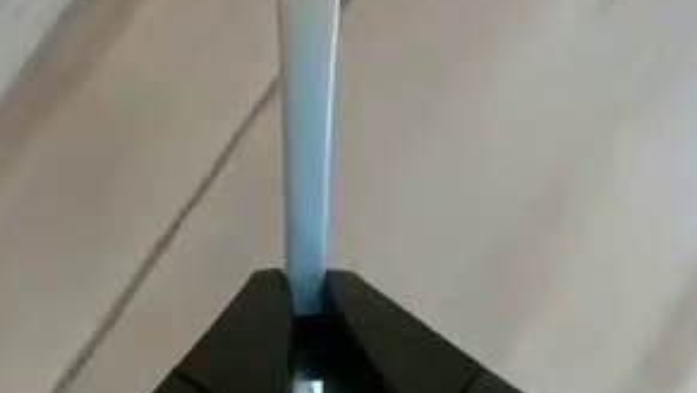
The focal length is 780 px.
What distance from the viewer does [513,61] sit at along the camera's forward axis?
192mm

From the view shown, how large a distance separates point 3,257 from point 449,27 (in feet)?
0.367

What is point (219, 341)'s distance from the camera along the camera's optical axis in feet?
0.267

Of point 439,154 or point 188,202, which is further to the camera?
point 439,154

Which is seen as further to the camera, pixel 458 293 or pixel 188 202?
pixel 458 293

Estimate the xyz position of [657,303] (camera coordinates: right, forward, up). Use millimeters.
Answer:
(79, 215, -28)

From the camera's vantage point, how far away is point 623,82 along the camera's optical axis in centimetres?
20.4

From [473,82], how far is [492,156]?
1.8 centimetres

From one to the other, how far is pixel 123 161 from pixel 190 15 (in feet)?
0.112

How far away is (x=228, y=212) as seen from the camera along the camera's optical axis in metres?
0.171

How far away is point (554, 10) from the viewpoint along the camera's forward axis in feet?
0.638

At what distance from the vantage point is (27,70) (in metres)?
0.152

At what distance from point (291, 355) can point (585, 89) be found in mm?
142

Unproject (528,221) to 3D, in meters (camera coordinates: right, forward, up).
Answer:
(0.043, 0.199, -0.006)

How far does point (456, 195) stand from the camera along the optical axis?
19.1 cm

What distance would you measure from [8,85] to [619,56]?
0.145m

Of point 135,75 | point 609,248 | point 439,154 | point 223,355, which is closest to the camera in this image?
point 223,355

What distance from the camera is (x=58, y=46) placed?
15.4 cm

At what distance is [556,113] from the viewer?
0.198m

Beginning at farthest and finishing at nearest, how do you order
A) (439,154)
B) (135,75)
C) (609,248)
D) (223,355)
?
(609,248), (439,154), (135,75), (223,355)

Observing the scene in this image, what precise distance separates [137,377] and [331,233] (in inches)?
2.12

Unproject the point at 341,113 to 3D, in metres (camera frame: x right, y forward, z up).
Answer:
(-0.002, 0.178, 0.019)
